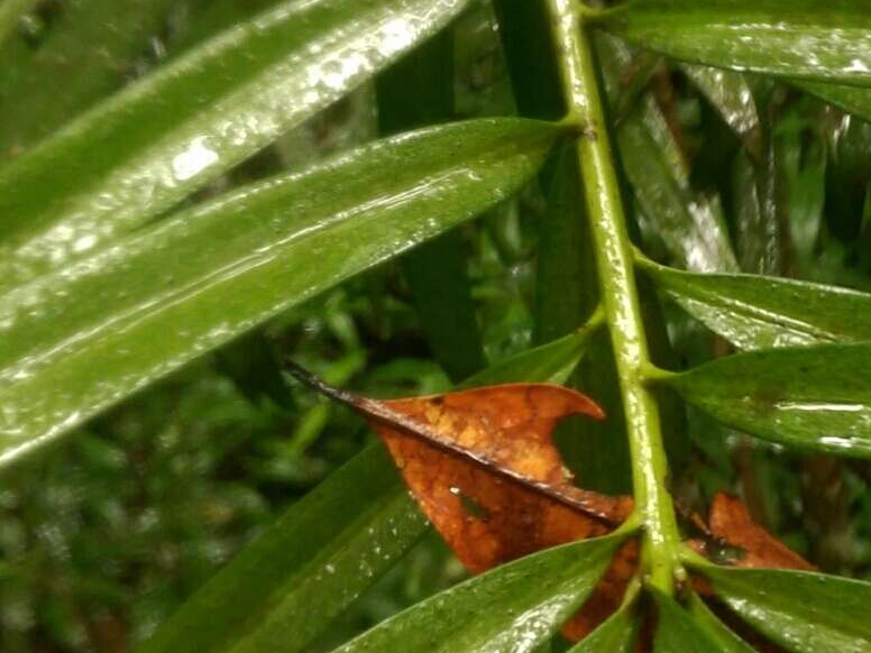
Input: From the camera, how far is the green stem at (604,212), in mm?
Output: 320 mm
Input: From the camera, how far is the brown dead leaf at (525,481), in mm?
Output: 293 mm
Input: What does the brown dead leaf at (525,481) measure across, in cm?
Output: 3.5 cm
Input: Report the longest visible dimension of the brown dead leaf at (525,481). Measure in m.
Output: 0.096 m
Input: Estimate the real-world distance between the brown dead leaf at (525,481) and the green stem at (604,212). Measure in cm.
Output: 5.6 cm
